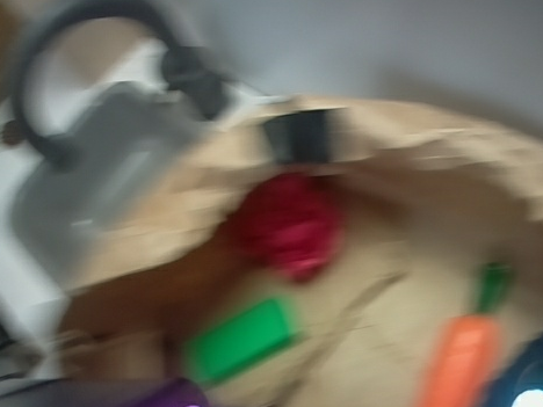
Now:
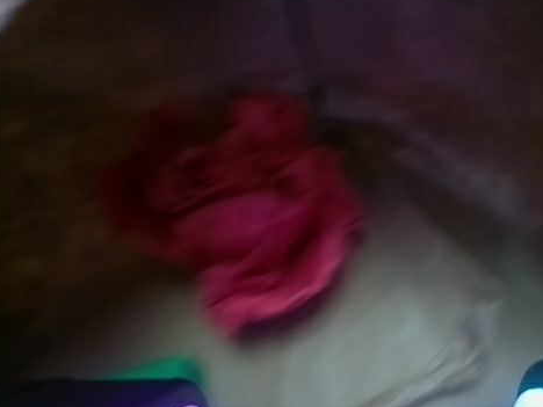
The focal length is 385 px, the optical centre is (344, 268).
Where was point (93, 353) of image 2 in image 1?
[201, 299]
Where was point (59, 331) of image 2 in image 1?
[179, 295]
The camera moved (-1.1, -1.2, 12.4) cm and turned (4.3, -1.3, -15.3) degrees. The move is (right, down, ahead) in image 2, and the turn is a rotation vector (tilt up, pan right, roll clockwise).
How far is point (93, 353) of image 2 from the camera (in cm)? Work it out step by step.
Same point in image 1: (201, 299)
Lens distortion: too large to triangulate
Estimated depth ≈ 11.1 cm
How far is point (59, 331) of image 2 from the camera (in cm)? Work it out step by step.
Same point in image 1: (179, 295)
Lens distortion: too large to triangulate
Estimated depth ≈ 11.4 cm
